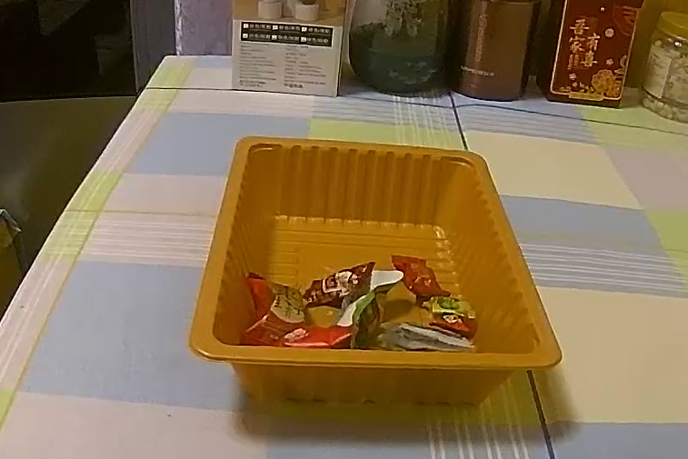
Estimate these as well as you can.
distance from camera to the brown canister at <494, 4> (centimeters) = 77.0
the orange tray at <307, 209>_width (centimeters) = 21.6
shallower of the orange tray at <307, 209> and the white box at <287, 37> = orange tray
